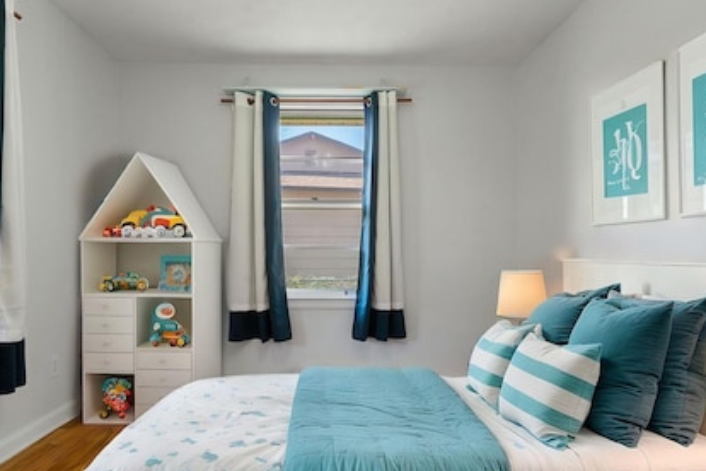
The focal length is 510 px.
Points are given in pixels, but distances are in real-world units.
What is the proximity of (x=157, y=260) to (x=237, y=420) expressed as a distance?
224cm

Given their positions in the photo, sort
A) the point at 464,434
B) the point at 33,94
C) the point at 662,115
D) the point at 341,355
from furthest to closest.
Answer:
the point at 341,355
the point at 33,94
the point at 662,115
the point at 464,434

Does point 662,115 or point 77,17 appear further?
point 77,17

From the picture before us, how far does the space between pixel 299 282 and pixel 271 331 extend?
1.48 ft

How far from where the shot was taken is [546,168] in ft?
11.2

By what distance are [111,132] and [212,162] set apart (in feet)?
2.43

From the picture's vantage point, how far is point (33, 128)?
2.84 meters

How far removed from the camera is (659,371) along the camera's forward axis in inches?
66.2

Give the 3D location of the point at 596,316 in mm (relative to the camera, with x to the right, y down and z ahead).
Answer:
(907, 306, 1904)

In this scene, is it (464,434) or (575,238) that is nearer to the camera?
(464,434)

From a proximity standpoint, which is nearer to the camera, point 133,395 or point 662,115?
point 662,115

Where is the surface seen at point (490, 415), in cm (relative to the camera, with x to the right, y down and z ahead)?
(52, 69, 192)

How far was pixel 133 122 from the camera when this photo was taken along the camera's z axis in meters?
3.85

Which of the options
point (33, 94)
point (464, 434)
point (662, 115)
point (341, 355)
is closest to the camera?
point (464, 434)

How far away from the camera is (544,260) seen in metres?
3.39

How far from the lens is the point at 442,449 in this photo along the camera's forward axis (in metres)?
1.53

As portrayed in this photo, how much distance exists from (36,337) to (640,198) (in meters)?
3.23

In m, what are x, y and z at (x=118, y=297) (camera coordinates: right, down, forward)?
(-1.52, 0.41, 3.27)

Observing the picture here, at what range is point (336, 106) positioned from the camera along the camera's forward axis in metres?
3.92

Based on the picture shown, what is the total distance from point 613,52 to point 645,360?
168 cm

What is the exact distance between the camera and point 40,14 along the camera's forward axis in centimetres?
289

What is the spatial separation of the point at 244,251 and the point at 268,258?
0.59 feet

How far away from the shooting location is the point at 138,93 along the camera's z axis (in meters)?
3.85
